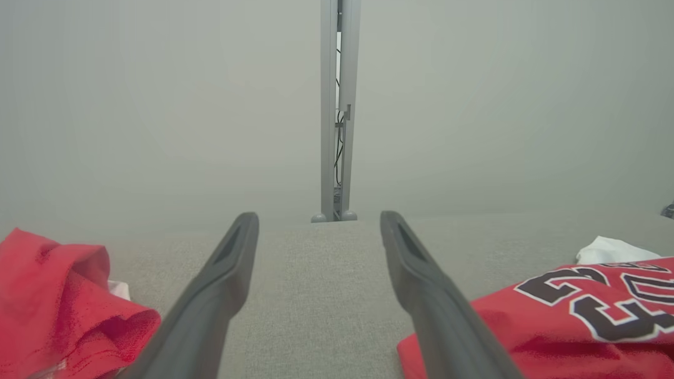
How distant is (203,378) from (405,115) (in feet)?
2.282

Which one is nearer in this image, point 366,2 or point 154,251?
point 154,251

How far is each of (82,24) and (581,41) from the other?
39.83 inches

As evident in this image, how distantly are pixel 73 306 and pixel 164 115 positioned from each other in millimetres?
505

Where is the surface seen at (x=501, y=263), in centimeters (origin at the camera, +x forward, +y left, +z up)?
(35.8, -19.0, -8.5)

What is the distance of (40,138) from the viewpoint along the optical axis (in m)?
0.602

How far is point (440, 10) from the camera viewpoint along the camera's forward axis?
625 millimetres

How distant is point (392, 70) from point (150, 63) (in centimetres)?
48.4

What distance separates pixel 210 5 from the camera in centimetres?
56.0

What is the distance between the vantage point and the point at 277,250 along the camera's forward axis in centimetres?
38.4

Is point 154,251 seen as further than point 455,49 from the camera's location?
No

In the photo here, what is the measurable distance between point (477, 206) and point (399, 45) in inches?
17.72

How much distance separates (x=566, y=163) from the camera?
2.608ft

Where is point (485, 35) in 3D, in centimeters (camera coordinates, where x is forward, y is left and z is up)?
(65.3, -30.7, 32.1)

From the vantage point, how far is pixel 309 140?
687 mm

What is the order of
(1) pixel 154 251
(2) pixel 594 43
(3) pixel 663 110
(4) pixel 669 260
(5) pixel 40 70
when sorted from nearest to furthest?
(4) pixel 669 260, (1) pixel 154 251, (5) pixel 40 70, (2) pixel 594 43, (3) pixel 663 110

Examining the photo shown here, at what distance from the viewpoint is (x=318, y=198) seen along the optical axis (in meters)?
0.748

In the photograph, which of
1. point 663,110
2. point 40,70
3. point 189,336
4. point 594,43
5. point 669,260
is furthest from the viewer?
point 663,110

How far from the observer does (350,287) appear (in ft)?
1.023

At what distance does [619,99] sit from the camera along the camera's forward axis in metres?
0.742

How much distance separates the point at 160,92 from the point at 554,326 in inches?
27.63

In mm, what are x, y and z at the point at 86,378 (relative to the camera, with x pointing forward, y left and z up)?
(188, 167, -126)

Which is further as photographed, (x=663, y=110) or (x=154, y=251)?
(x=663, y=110)
